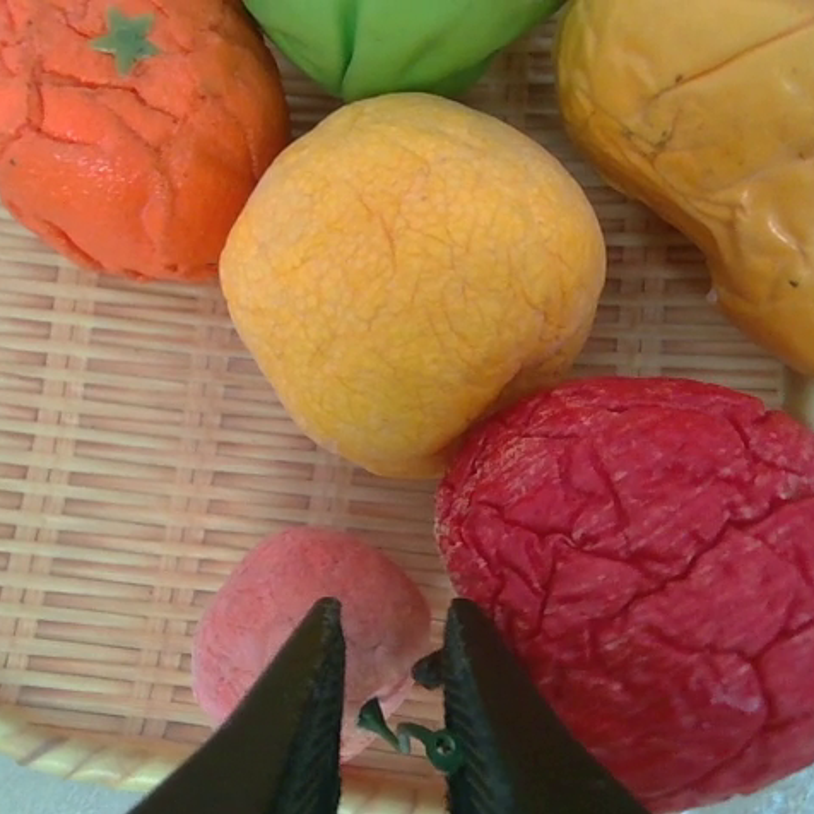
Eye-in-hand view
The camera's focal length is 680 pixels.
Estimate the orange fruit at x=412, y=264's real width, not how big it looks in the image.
Something like 5.4 centimeters.
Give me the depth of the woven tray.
Somewhere near 15.2 centimeters.
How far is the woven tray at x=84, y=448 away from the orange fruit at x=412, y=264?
It comes to 9.9 centimeters.
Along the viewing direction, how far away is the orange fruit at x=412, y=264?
I'd estimate 9.1 centimeters.
